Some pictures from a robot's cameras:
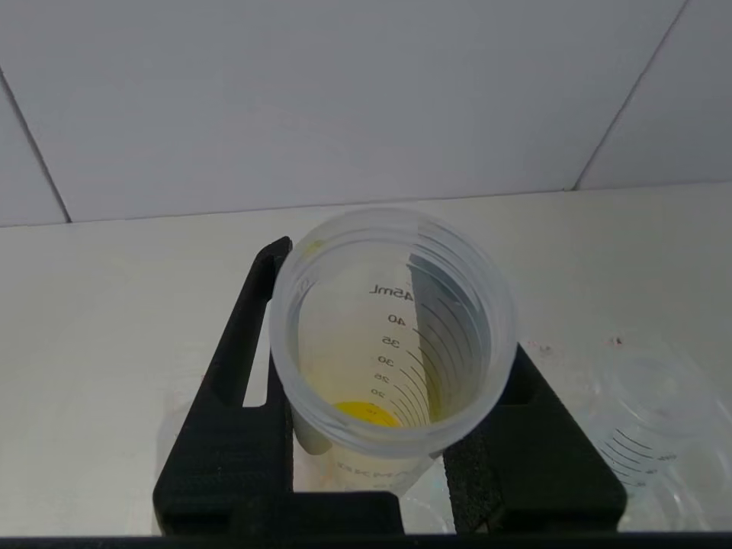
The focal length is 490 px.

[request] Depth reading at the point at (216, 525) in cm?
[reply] 6.3 centimeters
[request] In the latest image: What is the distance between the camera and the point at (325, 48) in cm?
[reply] 28.2 centimeters
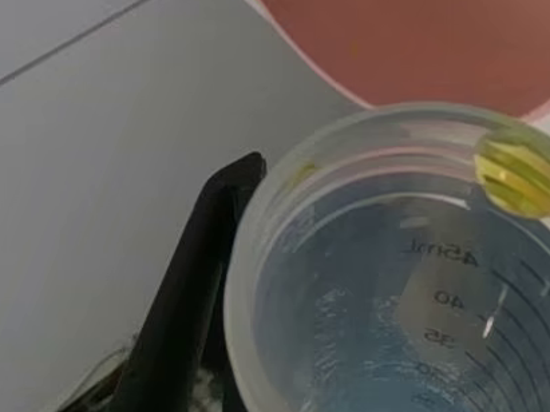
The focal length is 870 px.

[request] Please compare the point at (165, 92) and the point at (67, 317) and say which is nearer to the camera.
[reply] The point at (165, 92)
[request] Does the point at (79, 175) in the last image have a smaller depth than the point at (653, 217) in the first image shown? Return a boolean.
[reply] False
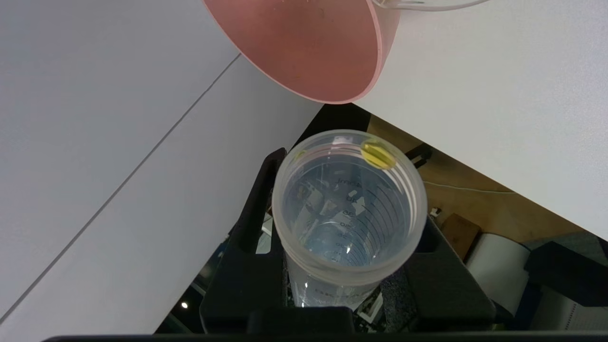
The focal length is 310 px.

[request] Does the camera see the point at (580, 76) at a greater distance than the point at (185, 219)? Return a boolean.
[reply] False
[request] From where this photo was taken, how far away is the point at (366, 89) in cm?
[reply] 19.2 centimeters
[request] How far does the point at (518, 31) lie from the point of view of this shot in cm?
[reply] 19.2 centimeters
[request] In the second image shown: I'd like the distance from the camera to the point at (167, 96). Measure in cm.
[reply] 52.1 centimeters
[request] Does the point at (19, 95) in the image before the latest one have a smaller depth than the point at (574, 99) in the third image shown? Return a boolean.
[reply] False
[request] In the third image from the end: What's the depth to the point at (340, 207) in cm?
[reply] 38.8 centimeters
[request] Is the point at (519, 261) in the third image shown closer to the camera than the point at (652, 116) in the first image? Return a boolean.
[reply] False
